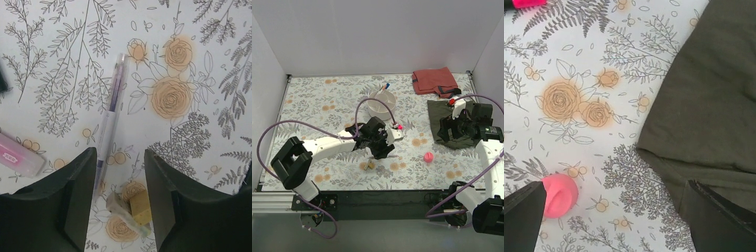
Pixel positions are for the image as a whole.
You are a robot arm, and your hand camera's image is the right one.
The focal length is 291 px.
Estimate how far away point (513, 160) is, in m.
0.32
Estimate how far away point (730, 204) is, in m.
0.11
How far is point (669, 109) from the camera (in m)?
0.29
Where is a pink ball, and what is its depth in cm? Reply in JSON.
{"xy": [559, 193], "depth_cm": 28.2}
